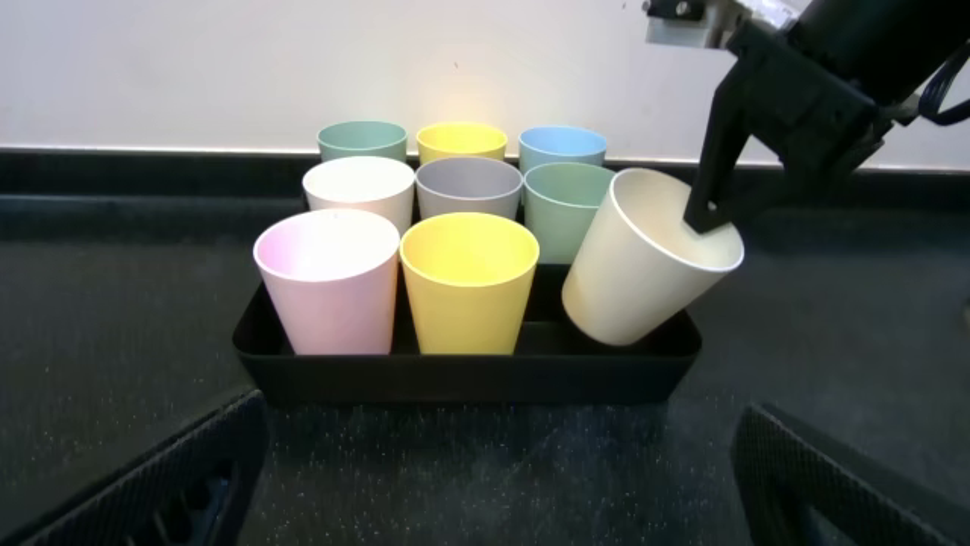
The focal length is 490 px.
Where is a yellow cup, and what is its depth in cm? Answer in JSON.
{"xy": [470, 251], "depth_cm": 29.6}
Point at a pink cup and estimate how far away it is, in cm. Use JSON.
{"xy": [325, 252], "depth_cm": 28.6}
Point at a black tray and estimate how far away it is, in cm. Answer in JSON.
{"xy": [564, 369], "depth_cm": 26.2}
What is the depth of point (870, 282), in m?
0.41
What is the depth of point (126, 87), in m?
0.43
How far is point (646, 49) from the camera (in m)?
0.43
